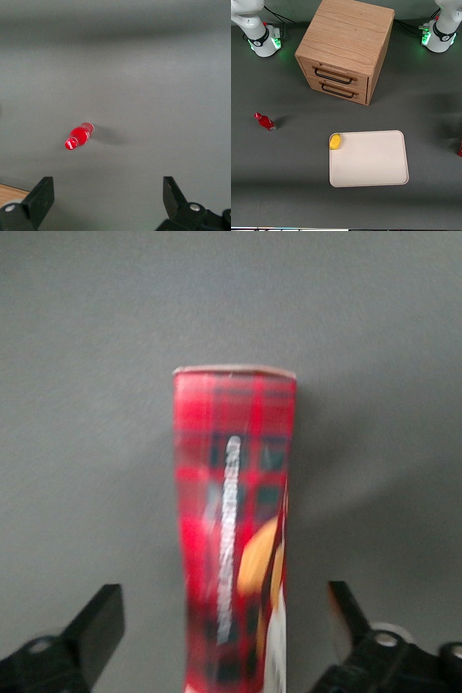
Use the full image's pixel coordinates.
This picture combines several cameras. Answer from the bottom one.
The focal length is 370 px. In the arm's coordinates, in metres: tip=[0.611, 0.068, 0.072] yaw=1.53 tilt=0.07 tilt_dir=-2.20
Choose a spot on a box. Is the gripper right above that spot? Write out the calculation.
Box: pixel (233, 501)
Going straight down, the gripper lands at: (222, 586)
Gap right in the picture ≈ 0.008 m
Gap up in the picture ≈ 0.043 m
Picture right, in the arm's axes = (cos(yaw), sin(yaw)) = (cos(1.53), sin(1.53)) = (0.041, 0.999)
Picture up, in the arm's axes = (-sin(yaw), cos(yaw)) = (-0.999, 0.041)
Move = gap right * picture right + gap up * picture up = 0.008 * (0.041, 0.999) + 0.043 * (-0.999, 0.041) = (-0.043, 0.010) m
Goal = tip + move = (0.611, 0.068) + (-0.043, 0.010) = (0.568, 0.078) m
Length of the move = sqrt((-0.043)^2 + 0.010^2) = 0.044 m
Lined up (within 0.02 m)? 0.044 >= 0.02, so no
